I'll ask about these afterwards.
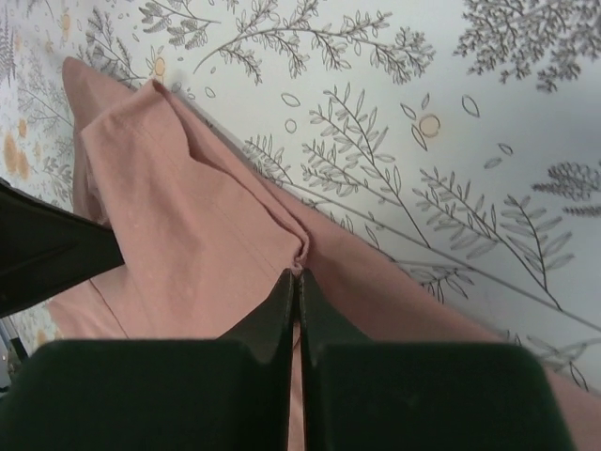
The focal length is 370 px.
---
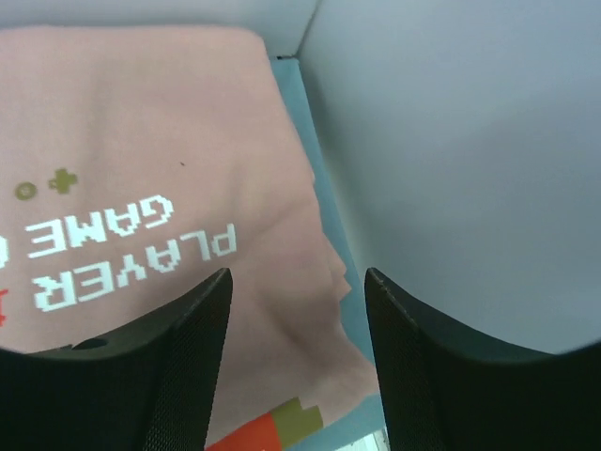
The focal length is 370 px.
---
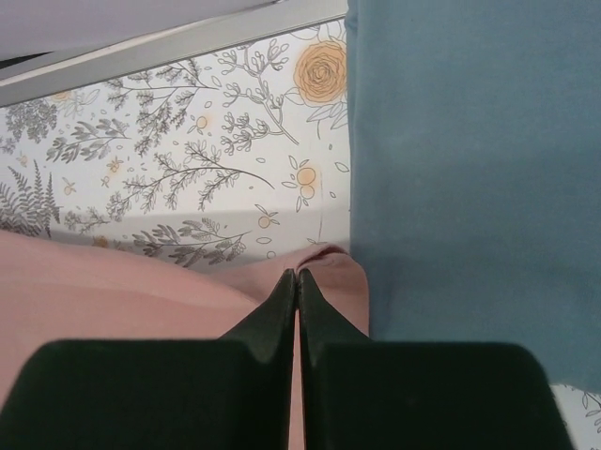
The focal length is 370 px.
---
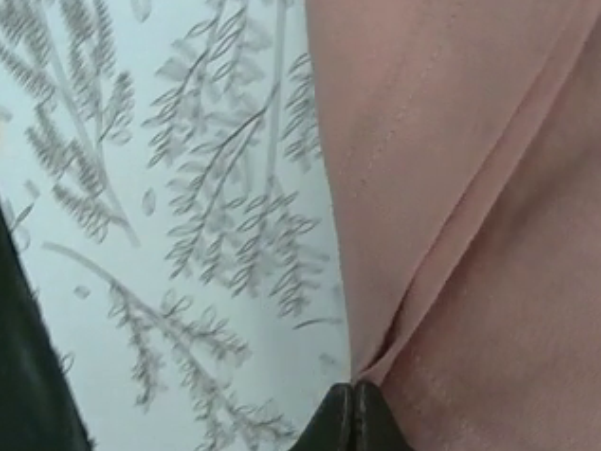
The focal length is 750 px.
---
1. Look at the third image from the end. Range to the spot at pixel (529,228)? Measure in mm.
132 mm
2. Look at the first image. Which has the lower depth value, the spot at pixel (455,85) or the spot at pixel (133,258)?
The spot at pixel (455,85)
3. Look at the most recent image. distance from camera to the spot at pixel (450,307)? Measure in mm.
158 mm
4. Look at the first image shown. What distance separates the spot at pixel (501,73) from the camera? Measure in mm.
112 mm
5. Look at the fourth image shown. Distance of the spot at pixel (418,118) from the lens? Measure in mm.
155 mm
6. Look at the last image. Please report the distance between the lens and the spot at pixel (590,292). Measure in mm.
144 mm
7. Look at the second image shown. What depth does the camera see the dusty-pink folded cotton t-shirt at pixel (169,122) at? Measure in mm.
168 mm
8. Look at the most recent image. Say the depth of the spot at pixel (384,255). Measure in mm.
157 mm
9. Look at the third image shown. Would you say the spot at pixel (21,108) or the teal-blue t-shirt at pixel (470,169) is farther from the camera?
The spot at pixel (21,108)
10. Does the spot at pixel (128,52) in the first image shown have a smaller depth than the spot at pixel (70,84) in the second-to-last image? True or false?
True
